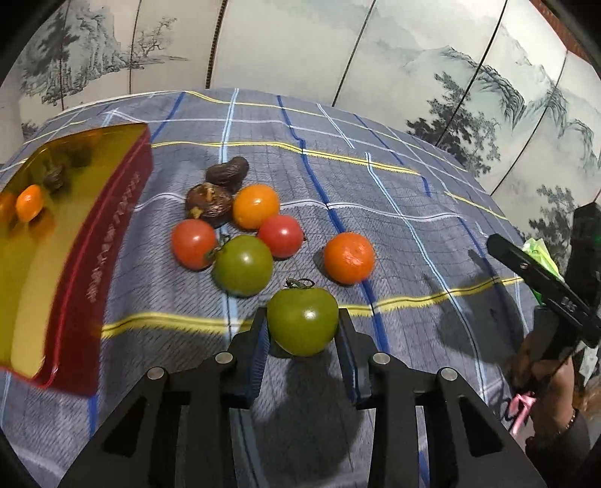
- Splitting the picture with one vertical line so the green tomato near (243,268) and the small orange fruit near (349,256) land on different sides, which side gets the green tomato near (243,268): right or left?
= left
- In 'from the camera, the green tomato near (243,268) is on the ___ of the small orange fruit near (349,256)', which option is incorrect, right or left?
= right
